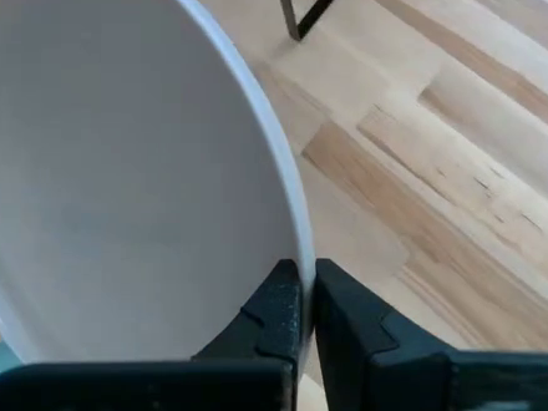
Next: the spot at pixel <146, 245> or the spot at pixel <456, 243>, which is closer to the camera?
the spot at pixel <146, 245>
What is the direct line distance between the spot at pixel <127, 216> and the spot at pixel <402, 131>?
24.0cm
How far back from the lens is the spot at pixel <402, 131>?
31.9cm
How far apart, point to point, are the spot at pixel <411, 339> and the spot at pixel <275, 46>?
31.2cm
